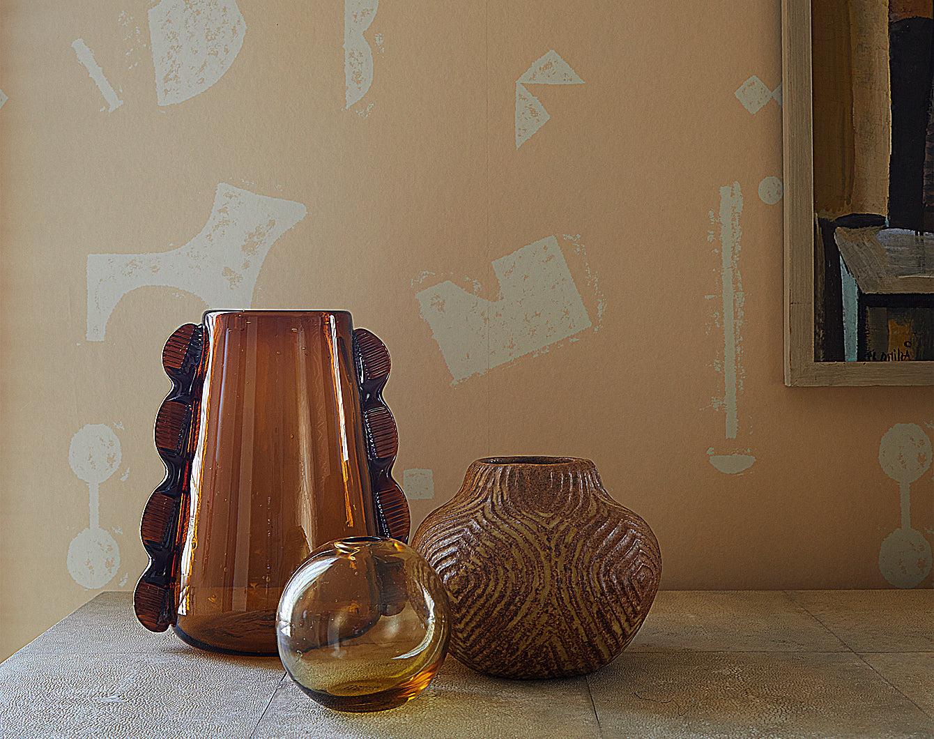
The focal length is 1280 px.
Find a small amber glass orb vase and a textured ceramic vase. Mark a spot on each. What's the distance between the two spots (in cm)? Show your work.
Small amber glass orb vase: at (362, 624), depth ~ 101.3 cm
Textured ceramic vase: at (541, 567), depth ~ 106.6 cm
Offset in the image plane ~ 14.9 cm
Depth offset = 106.6 - 101.3 = 5.3 cm
Total distance = sqrt(offset in the image plane**2 + depth offset**2) = sqrt(14.9**2 + 5.3**2) = 15.8 cm
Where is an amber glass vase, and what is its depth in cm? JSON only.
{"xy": [261, 468], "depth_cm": 116.1}
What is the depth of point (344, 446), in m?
1.191
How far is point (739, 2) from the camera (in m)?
1.402
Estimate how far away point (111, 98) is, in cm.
141.2
